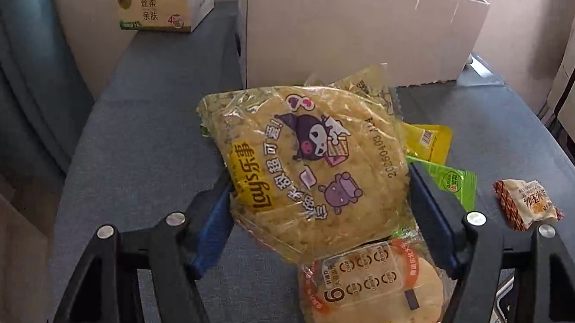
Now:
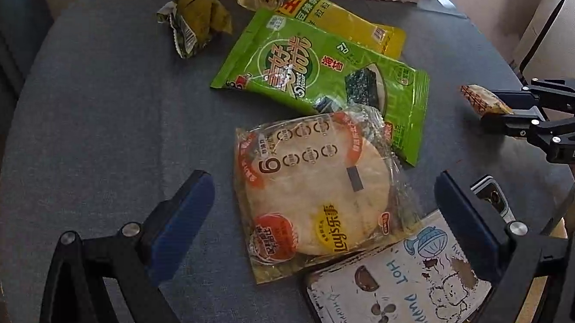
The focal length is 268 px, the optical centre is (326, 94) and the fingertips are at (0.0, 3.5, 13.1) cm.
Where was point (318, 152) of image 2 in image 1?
[379, 279]
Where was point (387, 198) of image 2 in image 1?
[440, 311]
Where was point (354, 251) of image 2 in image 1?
out of view
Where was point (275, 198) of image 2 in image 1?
[340, 321]
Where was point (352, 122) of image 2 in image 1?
[409, 248]
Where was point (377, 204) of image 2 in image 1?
[430, 317]
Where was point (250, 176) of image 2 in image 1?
[316, 303]
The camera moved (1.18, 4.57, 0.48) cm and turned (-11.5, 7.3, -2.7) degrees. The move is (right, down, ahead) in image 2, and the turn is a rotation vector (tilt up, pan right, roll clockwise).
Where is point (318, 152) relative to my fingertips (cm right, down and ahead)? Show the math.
In image 1: (379, 279)
Lens distortion: too large to triangulate
Estimated depth ~ 13.0 cm
Right of the camera = (x - centre x) * depth / focal length = (318 - 326) * 13.0 / 268 = -0.4 cm
Down from the camera = (y - centre y) * depth / focal length = (152 - 94) * 13.0 / 268 = 2.8 cm
From the fingertips = (right, down, depth) - fingertips = (-0.4, 2.8, 13.0) - (0.0, 3.5, 13.1) = (-0.4, -0.7, -0.1) cm
Is that point where the fingertips would close? yes
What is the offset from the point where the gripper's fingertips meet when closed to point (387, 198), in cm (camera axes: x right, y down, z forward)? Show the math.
In image 1: (440, 311)
Lens distortion: too large to triangulate
Estimated depth ~ 12.6 cm
Right of the camera ~ 3.1 cm
Down from the camera ~ 5.3 cm
From the fingertips = (right, down, depth) - fingertips = (3.1, 5.3, 12.6) - (0.0, 3.5, 13.1) = (3.1, 1.8, -0.5) cm
Is that point where the fingertips would close? maybe
